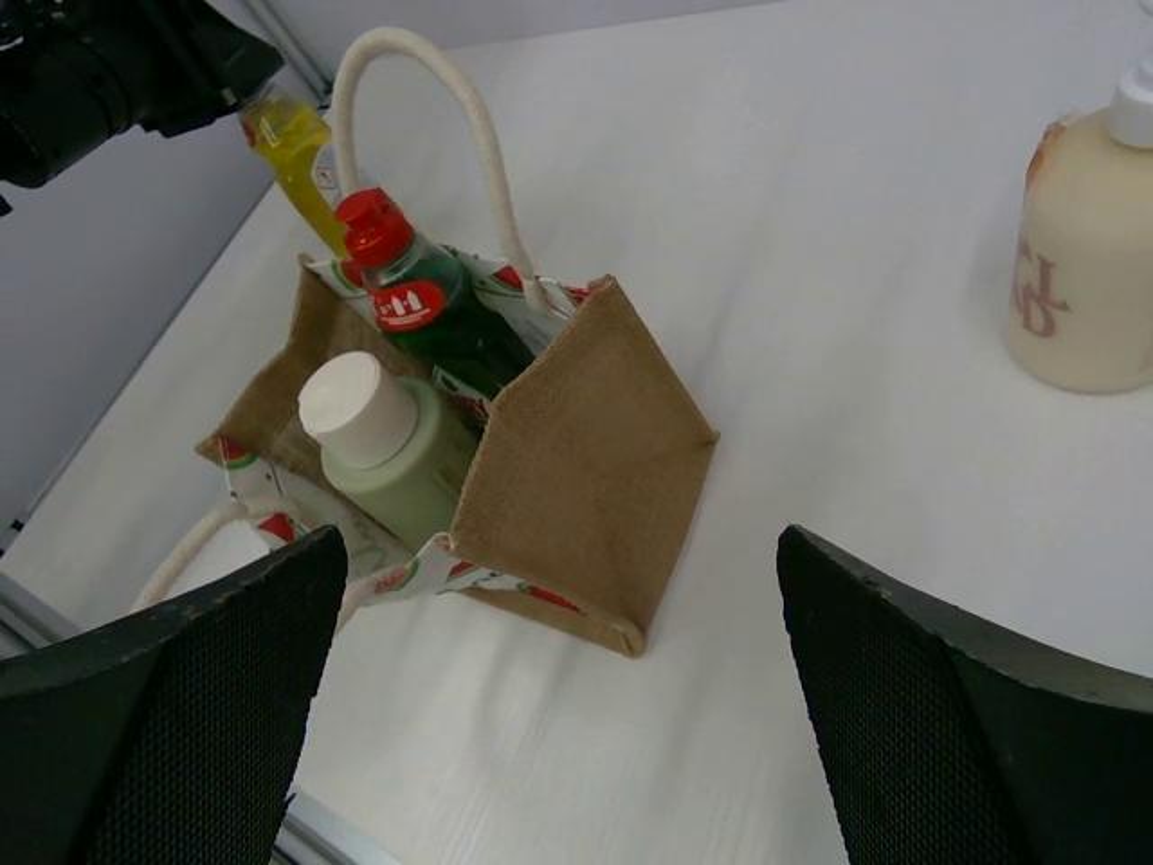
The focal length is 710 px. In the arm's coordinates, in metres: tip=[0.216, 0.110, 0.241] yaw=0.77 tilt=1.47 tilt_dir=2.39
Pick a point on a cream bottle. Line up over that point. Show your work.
Cream bottle: at (399, 451)
Spot straight below the gripper: (760, 736)
Gap right in the image ≈ -0.132 m
Gap up in the image ≈ 0.115 m
Image right, in the arm's axes = (cos(yaw), sin(yaw)) = (cos(0.77), sin(0.77)) = (0.718, 0.696)
Image up, in the arm's axes = (-sin(yaw), cos(yaw)) = (-0.696, 0.718)
Move = gap right · image right + gap up · image up = -0.132 · (0.718, 0.696) + 0.115 · (-0.696, 0.718) = (-0.175, -0.009) m
Target = tip + move = (0.216, 0.110) + (-0.175, -0.009) = (0.041, 0.101) m
Distance to move = √((-0.175)² + (-0.009)²) = 0.175 m
Lined up already (within 0.02 m)? 0.175 ≥ 0.02, so no
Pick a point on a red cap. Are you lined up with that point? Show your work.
Red cap: at (379, 235)
Spot straight below the gripper: (760, 736)
Gap right in the image ≈ -0.107 m
Gap up in the image ≈ 0.184 m
Image right, in the arm's axes = (cos(yaw), sin(yaw)) = (cos(0.77), sin(0.77)) = (0.718, 0.696)
Image up, in the arm's axes = (-sin(yaw), cos(yaw)) = (-0.696, 0.718)
Move = gap right · image right + gap up · image up = -0.107 · (0.718, 0.696) + 0.184 · (-0.696, 0.718) = (-0.205, 0.058) m
Target = tip + move = (0.216, 0.110) + (-0.205, 0.058) = (0.011, 0.168) m
Distance to move = √((-0.205)² + 0.058²) = 0.213 m
Lined up (within 0.02 m)? 0.213 ≥ 0.02, so no
